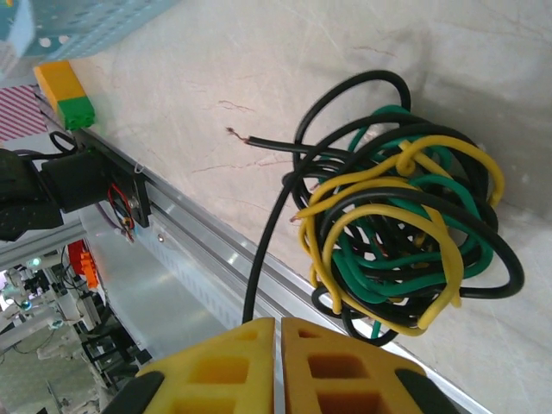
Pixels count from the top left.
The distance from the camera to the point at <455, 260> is 90 millimetres.
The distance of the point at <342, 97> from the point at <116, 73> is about 240 millimetres.
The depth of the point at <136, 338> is 781 millimetres.
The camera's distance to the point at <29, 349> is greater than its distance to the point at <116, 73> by 2728 millimetres.
